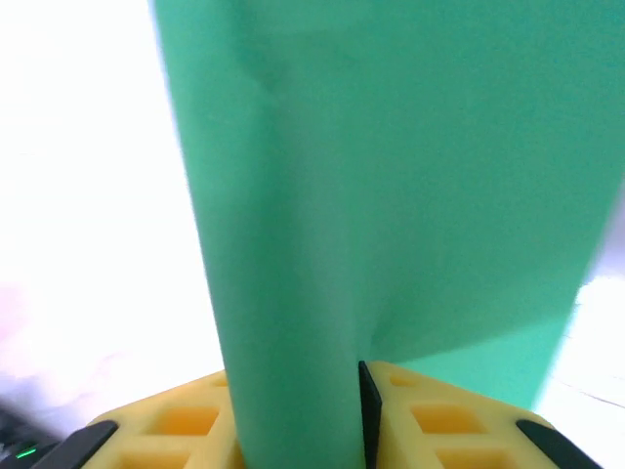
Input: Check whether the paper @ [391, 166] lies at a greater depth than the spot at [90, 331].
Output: No
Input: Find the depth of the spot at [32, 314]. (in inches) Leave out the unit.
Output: 10.3
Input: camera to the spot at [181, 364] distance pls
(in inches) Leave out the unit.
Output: 7.9
